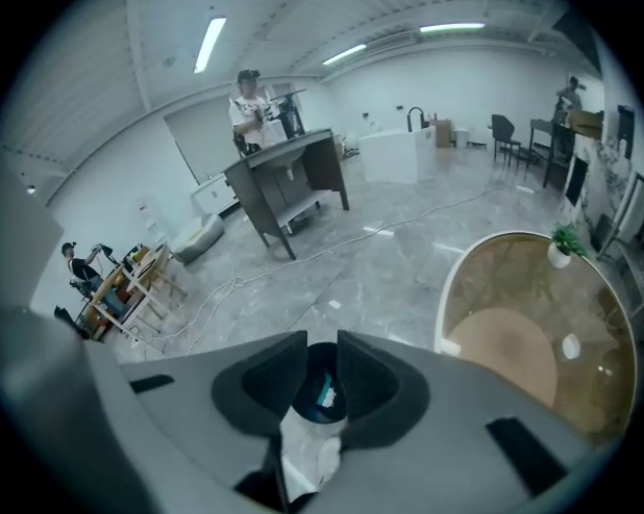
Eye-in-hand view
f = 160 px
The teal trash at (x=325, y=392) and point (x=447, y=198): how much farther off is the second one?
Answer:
About 0.67 metres.
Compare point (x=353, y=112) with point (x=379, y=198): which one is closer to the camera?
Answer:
Point (x=379, y=198).
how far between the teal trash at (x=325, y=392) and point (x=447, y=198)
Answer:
About 1.64 metres.
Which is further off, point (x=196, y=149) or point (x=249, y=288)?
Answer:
Point (x=196, y=149).
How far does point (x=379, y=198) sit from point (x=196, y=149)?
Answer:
About 3.52 metres.
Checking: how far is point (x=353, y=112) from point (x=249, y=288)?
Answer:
About 5.27 metres.
